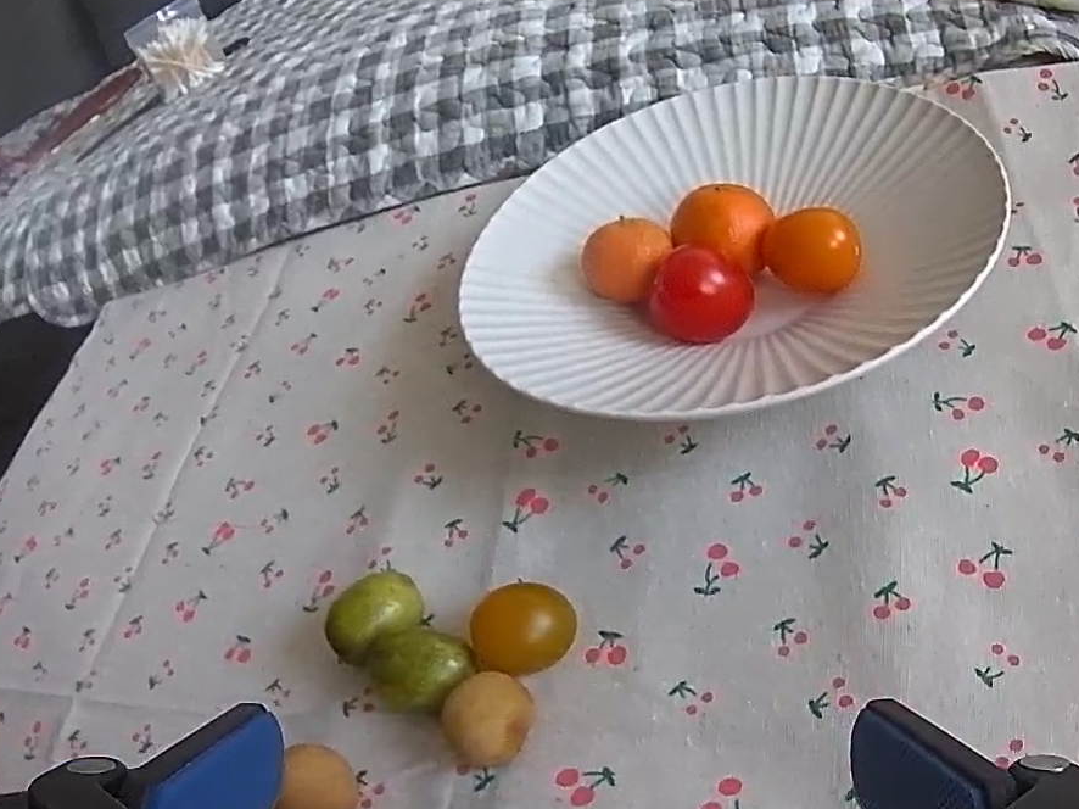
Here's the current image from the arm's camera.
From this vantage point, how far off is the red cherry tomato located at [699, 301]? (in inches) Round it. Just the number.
13
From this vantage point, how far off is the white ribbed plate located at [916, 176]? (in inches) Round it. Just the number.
13
